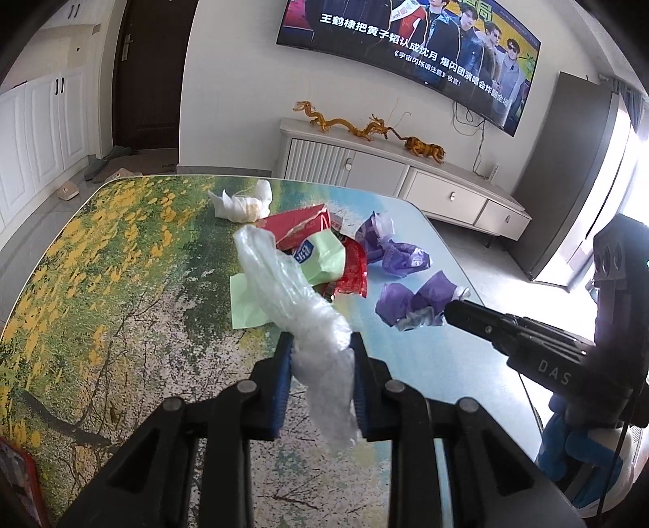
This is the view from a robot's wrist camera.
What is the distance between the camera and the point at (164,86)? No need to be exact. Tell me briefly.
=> In camera coordinates, the point at (164,86) has a depth of 120 centimeters.
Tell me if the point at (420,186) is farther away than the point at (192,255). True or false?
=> True.
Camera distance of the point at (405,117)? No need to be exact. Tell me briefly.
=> Relative to the camera, the point at (405,117) sits at a depth of 113 centimeters.
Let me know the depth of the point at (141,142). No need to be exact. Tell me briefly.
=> Relative to the camera, the point at (141,142) sits at a depth of 148 centimeters.
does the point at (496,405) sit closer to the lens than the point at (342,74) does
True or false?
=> True.
